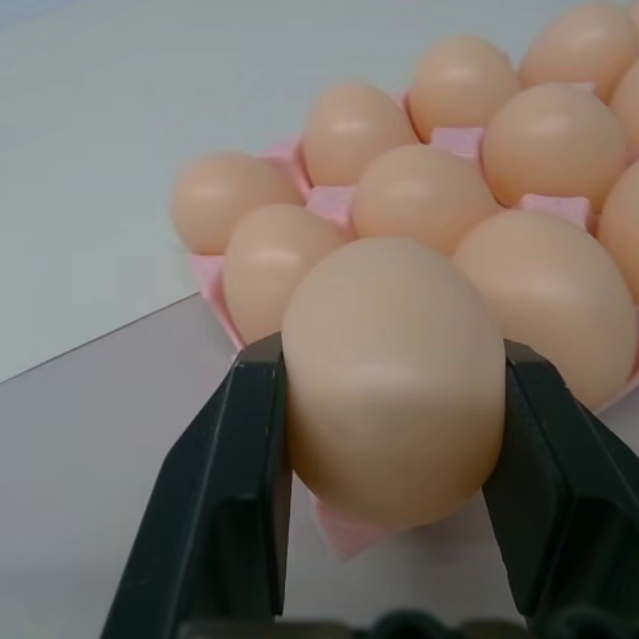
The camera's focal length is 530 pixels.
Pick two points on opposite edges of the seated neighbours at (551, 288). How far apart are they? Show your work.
Physical size ~ 4.7 cm
Endpoints: (494, 217), (626, 382)
Size in the image = sqrt((626 - 494)**2 + (382 - 217)**2) = 211 px
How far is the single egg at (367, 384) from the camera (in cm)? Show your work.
Physical size ~ 3.2 cm
Endpoints: (289, 391), (504, 374)
Size in the image = sqrt((504 - 289)**2 + (391 - 374)**2) = 216 px
Depth = focal length * physical size / size in the image = 530 * 3.2 / 216 = 7.9 cm
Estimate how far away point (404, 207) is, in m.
0.139
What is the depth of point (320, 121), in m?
0.178
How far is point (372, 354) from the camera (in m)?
0.074
